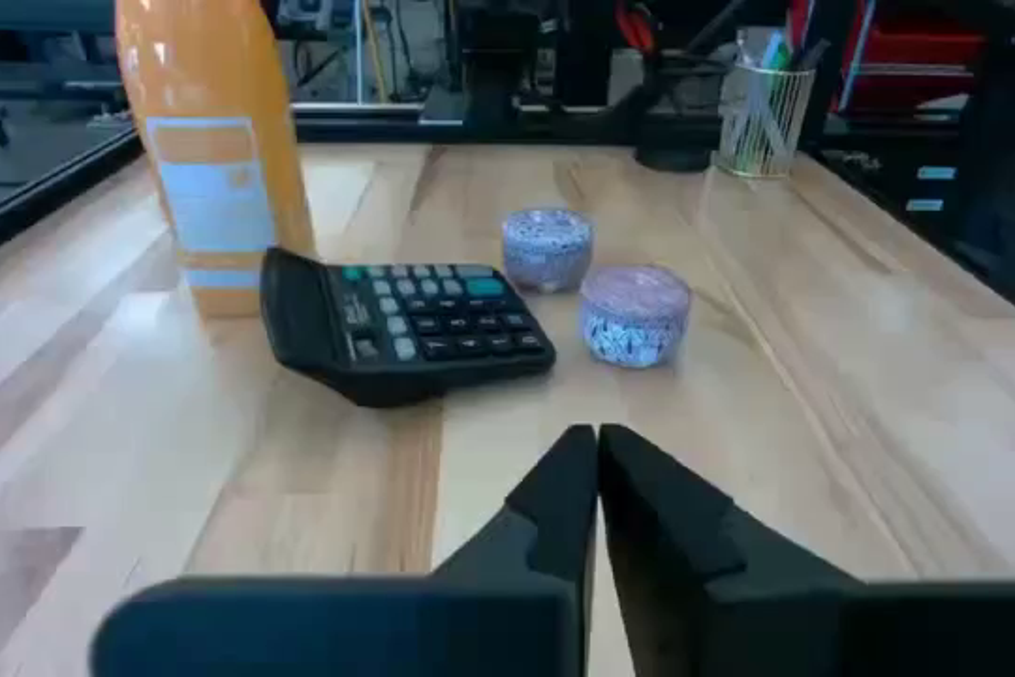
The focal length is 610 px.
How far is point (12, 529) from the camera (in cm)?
24.2
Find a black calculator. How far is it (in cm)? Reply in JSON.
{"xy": [401, 331], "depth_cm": 31.8}
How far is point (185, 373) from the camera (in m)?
0.328
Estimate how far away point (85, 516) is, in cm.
24.9
